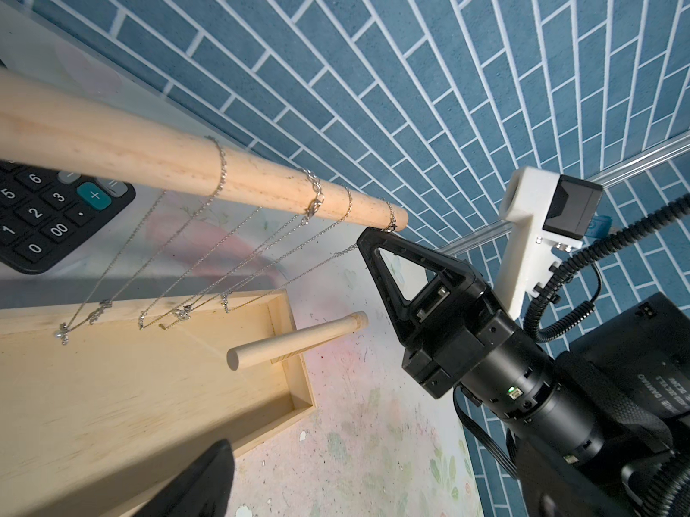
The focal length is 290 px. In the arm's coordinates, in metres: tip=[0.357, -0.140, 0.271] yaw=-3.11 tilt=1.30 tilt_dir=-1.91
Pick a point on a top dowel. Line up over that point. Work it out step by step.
Top dowel: pixel (38, 126)
Where the gripper would land: (104, 482)
Gap right in the image ≈ -0.105 m
Gap up in the image ≈ 0.046 m
Image right, in the arm's axes = (cos(yaw), sin(yaw)) = (cos(-3.11), sin(-3.11)) = (-1.000, -0.032)
Image up, in the arm's axes = (-sin(yaw), cos(yaw)) = (0.032, -1.000)
Move = gap right * image right + gap up * image up = -0.105 * (-1.000, -0.032) + 0.046 * (0.032, -1.000) = (0.106, -0.043) m
Goal = tip + move = (0.357, -0.140) + (0.106, -0.043) = (0.463, -0.183) m
Distance to move = sqrt(0.106^2 + (-0.043)^2) = 0.114 m
Lined up to begin with (within 0.02 m)? 0.114 >= 0.02, so no
